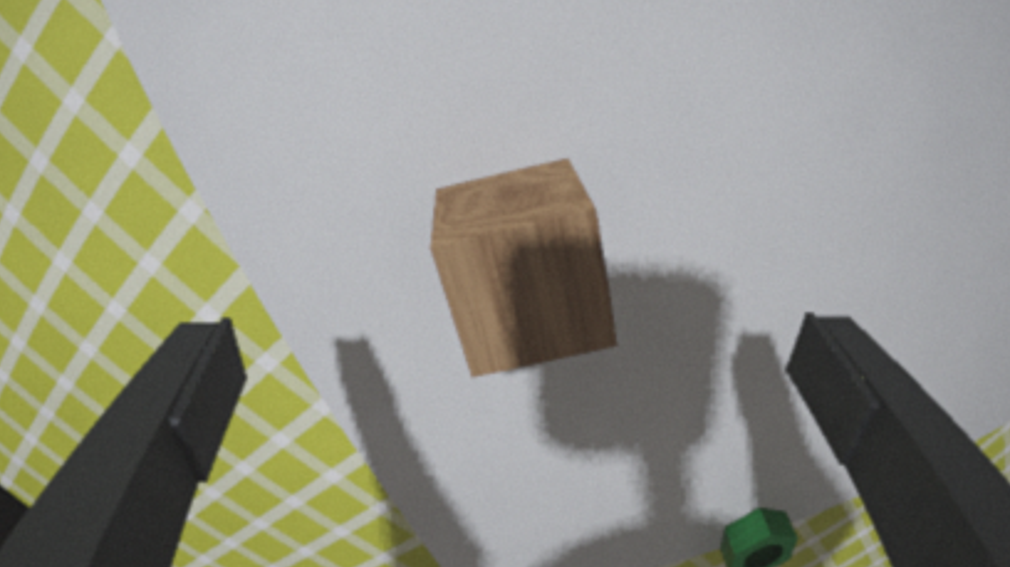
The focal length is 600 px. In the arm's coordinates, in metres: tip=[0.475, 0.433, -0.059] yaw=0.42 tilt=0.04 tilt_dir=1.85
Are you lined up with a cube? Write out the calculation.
Cube: at (523, 268)
Going straight down, the gripper lands at: (519, 287)
Error right in the picture ≈ 0.001 m
Error up in the picture ≈ 0.004 m
Picture right, in the arm's axes = (cos(yaw), sin(yaw)) = (cos(0.42), sin(0.42)) = (0.913, 0.408)
Picture up, in the arm's axes = (-sin(yaw), cos(yaw)) = (-0.408, 0.913)
Move = error right * picture right + error up * picture up = 0.001 * (0.913, 0.408) + 0.004 * (-0.408, 0.913) = (-0.001, 0.004) m
New position = tip + move = (0.475, 0.433) + (-0.001, 0.004) = (0.474, 0.437) m
Length of the move = sqrt((-0.001)^2 + 0.004^2) = 0.004 m
Lined up (within 0.02 m)? 0.004 < 0.02, so yes
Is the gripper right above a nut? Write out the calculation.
Nut: at (753, 536)
Going straight down, the gripper lands at: (519, 287)
Error right in the picture ≈ 0.092 m
Error up in the picture ≈ -0.113 m
Picture right, in the arm's axes = (cos(yaw), sin(yaw)) = (cos(0.42), sin(0.42)) = (0.913, 0.408)
Picture up, in the arm's axes = (-sin(yaw), cos(yaw)) = (-0.408, 0.913)
Move = error right * picture right + error up * picture up = 0.092 * (0.913, 0.408) + (-0.113) * (-0.408, 0.913) = (0.130, -0.066) m
New position = tip + move = (0.475, 0.433) + (0.130, -0.066) = (0.605, 0.367) m
Length of the move = sqrt(0.130^2 + (-0.066)^2) = 0.146 m
Lined up (within 0.02 m)? 0.146 >= 0.02, so no
